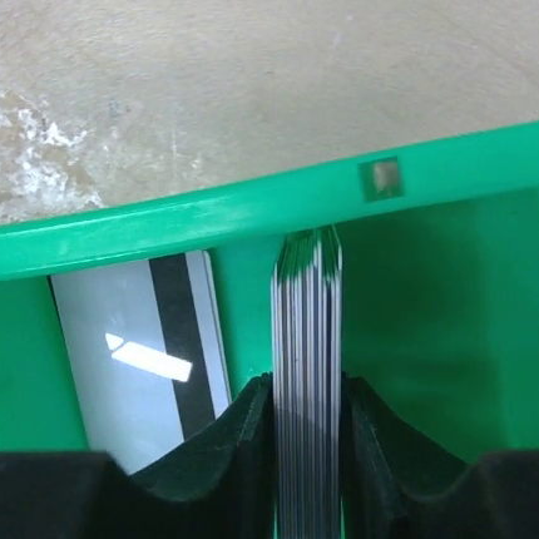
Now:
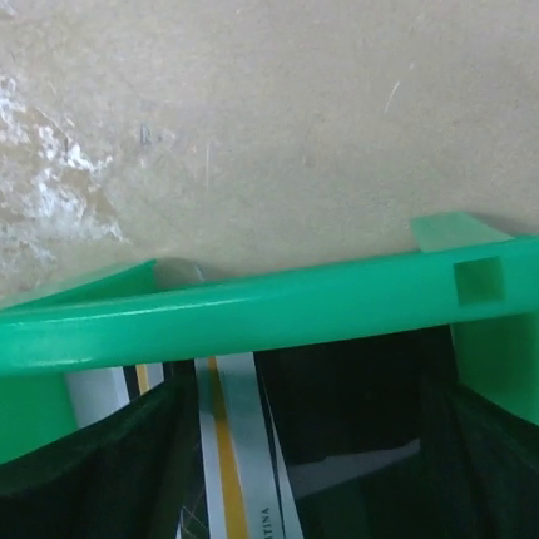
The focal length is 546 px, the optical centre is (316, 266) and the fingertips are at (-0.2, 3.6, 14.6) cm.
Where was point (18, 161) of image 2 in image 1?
[2, 143]
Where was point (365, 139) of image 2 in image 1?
[313, 91]
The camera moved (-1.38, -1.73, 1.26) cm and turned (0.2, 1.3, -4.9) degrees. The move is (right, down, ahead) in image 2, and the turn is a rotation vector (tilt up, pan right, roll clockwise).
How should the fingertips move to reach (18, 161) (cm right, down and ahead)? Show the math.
Match in image 1: (2, 143)
Lens distortion: small
With the camera's turn undone = (2, 143) rotated by (-0.2, -1.3, 4.9) degrees = (-3, 116)
Parallax in y = 116 - 161 = -45 px
Pixels from centre = 116 - 266 = -150 px
Depth = (focal length × move down - pixels from centre × move ahead) / parallax = (546 × (-1.73) - (-150) × 1.26) / (-45) = (-944.58 - (-189)) / (-45) = -755.58 / (-45) = 16.8 cm
Right of the camera = (x - centre x) × depth / focal length = (18 - 316) × 16.8 / 546 = -9.2 cm
Down from the camera = (y - centre y) × depth / focal length = (161 - 266) × 16.8 / 546 = -3.2 cm
Offset = (right, down, depth) - fingertips = (-9.2, -3.2, 16.8) - (-0.2, 3.6, 14.6) = (-9.0, -6.8, 2.2) cm
Between the fingers? no
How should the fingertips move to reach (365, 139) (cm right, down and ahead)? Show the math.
Match in image 1: (313, 91)
Lens distortion: small
With the camera's turn undone = (313, 91) rotated by (-0.2, -1.3, 4.9) degrees = (315, 93)
Parallax in x = 315 - 365 = -50 px
Pixels from centre = 315 - 316 = -1 px
Depth = (focal length × move right - pixels from centre × move ahead) / parallax = (546 × (-1.38) - (-1) × 1.26) / (-50) = (-753.48 - (-1.26)) / (-50) = -752.22 / (-50) = 15.0 cm
Right of the camera = (x - centre x) × depth / focal length = (365 - 316) × 15.0 / 546 = 1.3 cm
Down from the camera = (y - centre y) × depth / focal length = (139 - 266) × 15.0 / 546 = -3.5 cm
Offset = (right, down, depth) - fingertips = (1.3, -3.5, 15.0) - (-0.2, 3.6, 14.6) = (1.5, -7.1, 0.4) cm
Between the fingers? no
